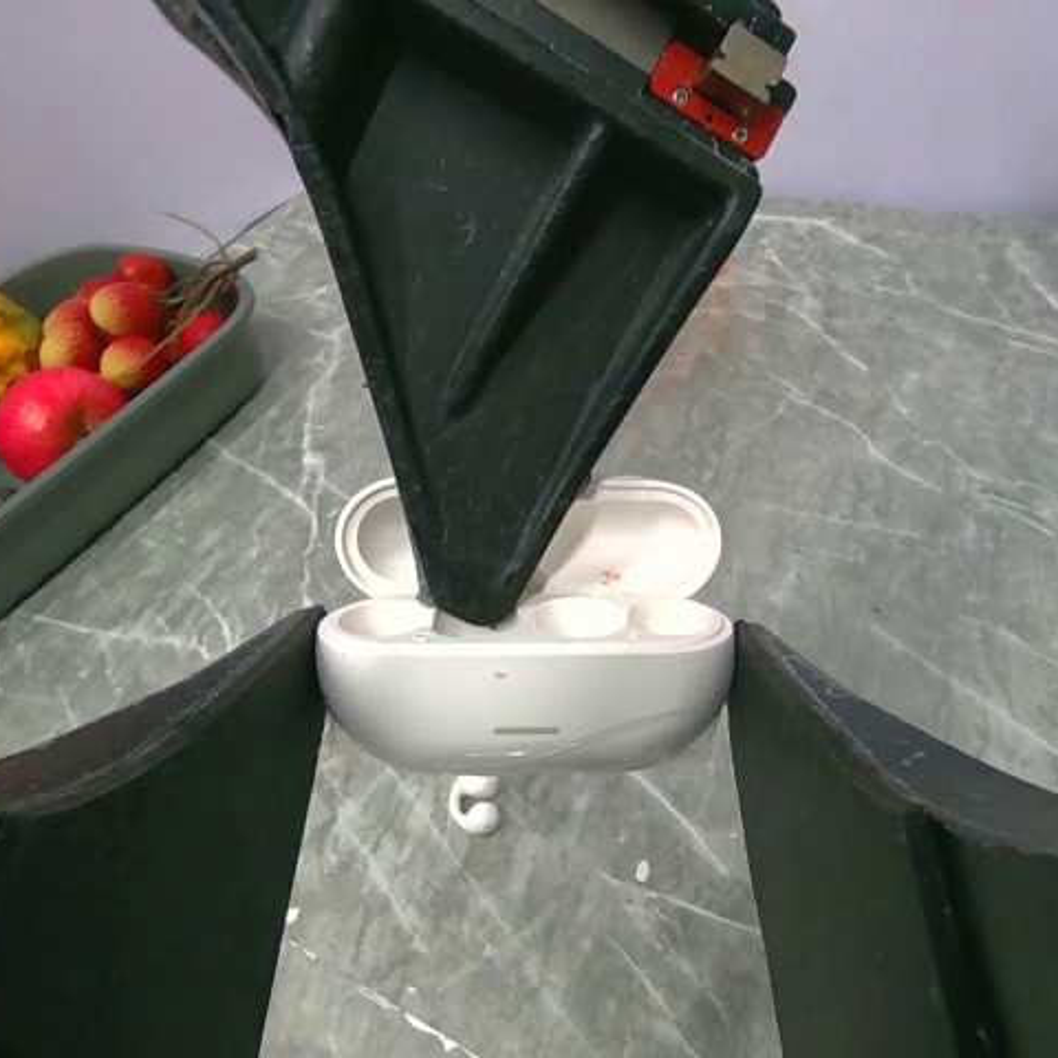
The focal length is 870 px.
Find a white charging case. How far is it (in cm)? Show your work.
Pixel: (607, 671)
Edge pixels: (320, 629), (730, 625)
Size in pixels = sqrt((730 - 320)**2 + (629 - 625)**2) = 410 px
True size ~ 6.5 cm
Distance from the camera = focal length * true size / size in pixels = 870 * 6.5 / 410 = 13.8 cm
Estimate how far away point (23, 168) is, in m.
0.64
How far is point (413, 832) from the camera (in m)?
0.36
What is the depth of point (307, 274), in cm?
70.5
